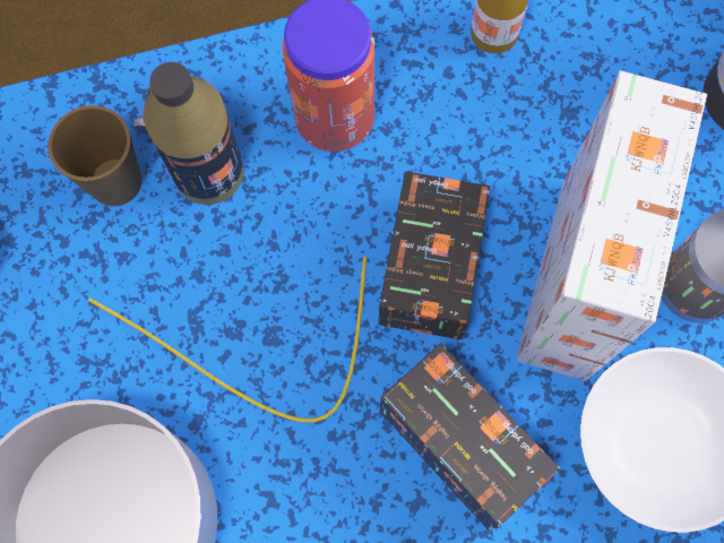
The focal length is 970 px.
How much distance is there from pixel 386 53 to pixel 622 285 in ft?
1.264

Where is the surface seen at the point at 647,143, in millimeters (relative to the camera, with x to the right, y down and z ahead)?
(193, -87, 648)

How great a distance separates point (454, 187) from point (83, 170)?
32.5 centimetres

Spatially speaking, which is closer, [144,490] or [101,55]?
[144,490]

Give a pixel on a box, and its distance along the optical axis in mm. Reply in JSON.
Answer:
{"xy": [466, 438], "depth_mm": 724}

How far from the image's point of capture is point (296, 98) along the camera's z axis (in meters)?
0.800

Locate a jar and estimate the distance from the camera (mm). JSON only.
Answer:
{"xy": [330, 72], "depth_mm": 737}

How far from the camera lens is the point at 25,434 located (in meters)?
0.731

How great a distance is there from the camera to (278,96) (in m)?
0.894

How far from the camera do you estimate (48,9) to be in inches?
77.78

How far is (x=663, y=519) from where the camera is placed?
0.756 m

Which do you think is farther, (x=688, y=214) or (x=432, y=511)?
(x=688, y=214)

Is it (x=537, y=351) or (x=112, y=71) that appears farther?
(x=112, y=71)

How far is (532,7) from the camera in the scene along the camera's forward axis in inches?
36.14

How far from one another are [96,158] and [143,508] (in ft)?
1.010

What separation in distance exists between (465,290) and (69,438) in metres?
0.348

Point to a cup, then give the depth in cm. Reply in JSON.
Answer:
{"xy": [95, 153], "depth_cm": 85.5}

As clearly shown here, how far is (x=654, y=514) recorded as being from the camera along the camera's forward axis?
0.761 m

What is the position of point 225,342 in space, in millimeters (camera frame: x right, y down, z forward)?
(-117, 60, 827)

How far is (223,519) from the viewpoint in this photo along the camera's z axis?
78.5 centimetres
